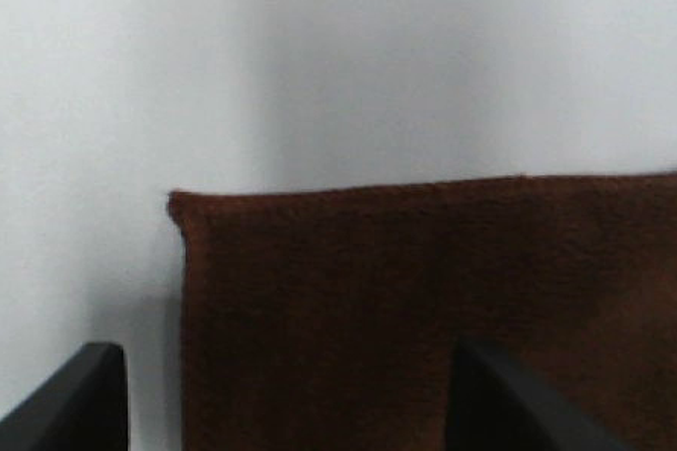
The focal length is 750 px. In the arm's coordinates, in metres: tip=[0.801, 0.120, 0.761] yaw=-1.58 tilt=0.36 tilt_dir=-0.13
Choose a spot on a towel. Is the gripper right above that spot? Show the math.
Towel: pixel (487, 293)
Spot straight below the gripper: (275, 353)
Error right in the image: about 0.044 m
Error up in the image: about 0.012 m
Image right, in the arm's axes = (cos(yaw), sin(yaw)) = (cos(-1.58), sin(-1.58)) = (-0.009, -1.000)
Image up, in the arm's axes = (-sin(yaw), cos(yaw)) = (1.000, -0.009)
Move = error right * image right + error up * image up = 0.044 * (-0.009, -1.000) + 0.012 * (1.000, -0.009) = (0.012, -0.044) m
Goal = tip + move = (0.801, 0.120) + (0.012, -0.044) = (0.813, 0.076) m
Distance to move = sqrt(0.012^2 + (-0.044)^2) = 0.046 m
Lined up (within 0.02 m)? 0.046 >= 0.02, so no
